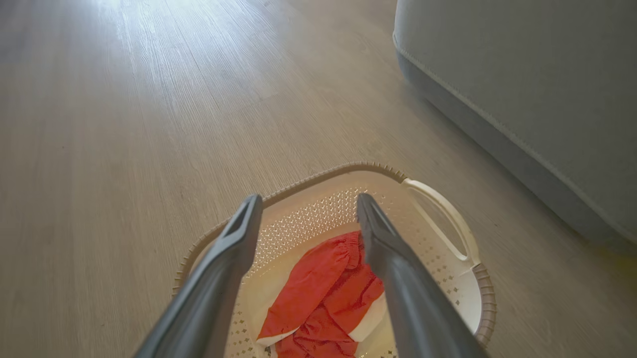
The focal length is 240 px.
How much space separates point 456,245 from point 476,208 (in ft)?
0.69

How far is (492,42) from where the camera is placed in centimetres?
32.3

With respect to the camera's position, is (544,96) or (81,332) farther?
(81,332)

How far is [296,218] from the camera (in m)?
0.35

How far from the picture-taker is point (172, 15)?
0.88 metres

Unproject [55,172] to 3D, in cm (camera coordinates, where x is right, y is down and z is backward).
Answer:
(-61.9, 0.2, -54.8)

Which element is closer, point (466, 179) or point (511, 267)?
point (511, 267)

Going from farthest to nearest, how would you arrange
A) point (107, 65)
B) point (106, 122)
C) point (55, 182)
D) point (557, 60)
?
point (107, 65), point (106, 122), point (55, 182), point (557, 60)

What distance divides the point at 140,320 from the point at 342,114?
1.785 ft

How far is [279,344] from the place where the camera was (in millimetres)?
327

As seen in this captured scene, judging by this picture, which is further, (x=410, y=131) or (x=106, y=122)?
(x=106, y=122)

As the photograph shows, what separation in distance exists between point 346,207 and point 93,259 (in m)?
0.48

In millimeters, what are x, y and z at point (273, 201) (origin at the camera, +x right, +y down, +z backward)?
(-51, 36, -296)

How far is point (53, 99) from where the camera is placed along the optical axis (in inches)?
27.10

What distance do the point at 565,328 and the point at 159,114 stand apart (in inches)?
35.34

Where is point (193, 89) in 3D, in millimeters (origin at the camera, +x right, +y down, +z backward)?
(-330, -222, -651)

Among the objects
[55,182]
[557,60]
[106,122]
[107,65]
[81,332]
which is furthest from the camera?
[107,65]

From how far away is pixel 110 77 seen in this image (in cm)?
71.2

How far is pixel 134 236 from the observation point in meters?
0.45

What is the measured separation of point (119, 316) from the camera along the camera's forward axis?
385mm

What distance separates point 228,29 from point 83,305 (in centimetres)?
81.1

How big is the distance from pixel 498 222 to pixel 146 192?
67.9 centimetres

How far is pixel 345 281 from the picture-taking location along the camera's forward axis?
1.133ft
